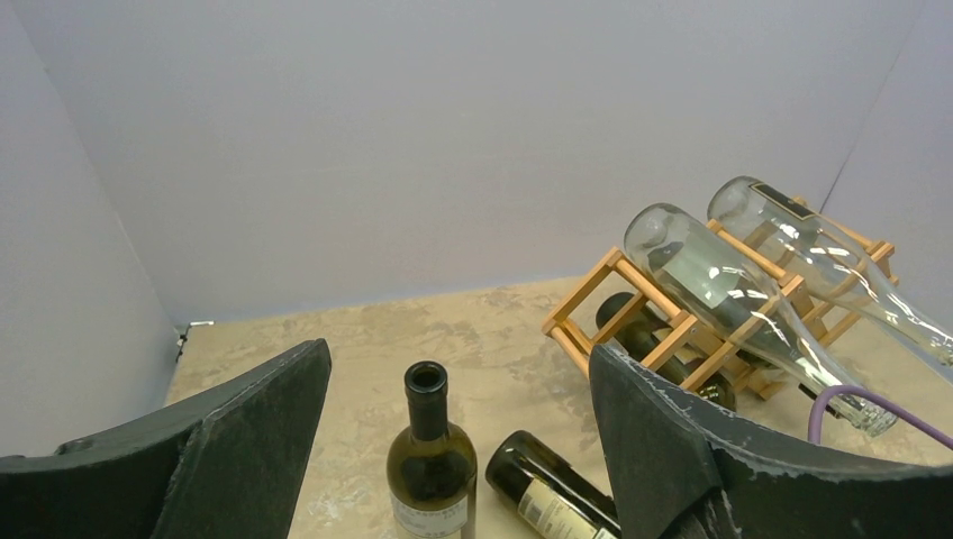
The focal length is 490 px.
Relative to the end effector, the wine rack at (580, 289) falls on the right.
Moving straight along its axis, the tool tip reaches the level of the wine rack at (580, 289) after 273 millimetres.
